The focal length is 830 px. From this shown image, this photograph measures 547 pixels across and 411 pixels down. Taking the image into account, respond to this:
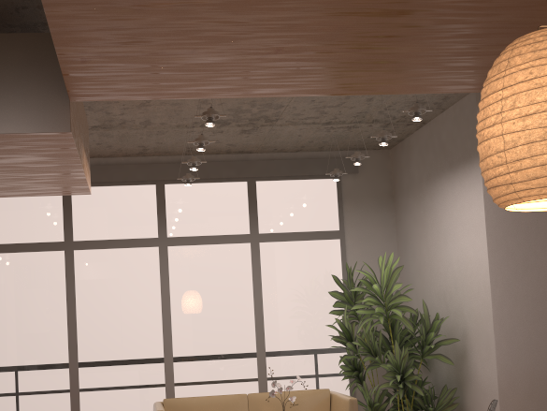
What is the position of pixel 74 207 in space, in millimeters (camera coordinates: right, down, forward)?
(-2170, 19, 8903)

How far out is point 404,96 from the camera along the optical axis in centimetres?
738

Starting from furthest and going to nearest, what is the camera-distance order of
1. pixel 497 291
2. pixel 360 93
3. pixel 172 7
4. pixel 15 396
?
pixel 15 396 > pixel 497 291 > pixel 360 93 > pixel 172 7

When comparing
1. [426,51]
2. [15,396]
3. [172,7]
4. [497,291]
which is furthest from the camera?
[15,396]

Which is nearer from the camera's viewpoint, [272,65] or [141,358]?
[272,65]

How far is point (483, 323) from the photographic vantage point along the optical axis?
7.19 metres

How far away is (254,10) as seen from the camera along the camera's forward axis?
138 inches

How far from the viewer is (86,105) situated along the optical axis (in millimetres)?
6942

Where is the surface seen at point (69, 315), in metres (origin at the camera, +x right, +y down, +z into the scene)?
(-2.19, 1.18, 8.71)

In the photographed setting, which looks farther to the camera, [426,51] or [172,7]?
[426,51]

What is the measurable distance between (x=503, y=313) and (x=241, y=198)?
447 centimetres

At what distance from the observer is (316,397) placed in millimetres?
7809

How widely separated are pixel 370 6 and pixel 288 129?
15.6 ft

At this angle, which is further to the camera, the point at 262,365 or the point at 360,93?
the point at 262,365

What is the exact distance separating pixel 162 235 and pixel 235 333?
134 centimetres

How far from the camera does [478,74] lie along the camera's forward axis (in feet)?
15.4

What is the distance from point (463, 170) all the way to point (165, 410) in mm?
3496

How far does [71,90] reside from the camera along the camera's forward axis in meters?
4.44

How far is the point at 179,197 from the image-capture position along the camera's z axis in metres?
9.11

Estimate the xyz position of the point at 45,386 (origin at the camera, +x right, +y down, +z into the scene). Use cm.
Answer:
(-243, 192, 857)

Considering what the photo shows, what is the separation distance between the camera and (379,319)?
746 cm

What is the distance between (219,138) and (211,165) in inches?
30.0

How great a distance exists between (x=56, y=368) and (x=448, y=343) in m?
4.08
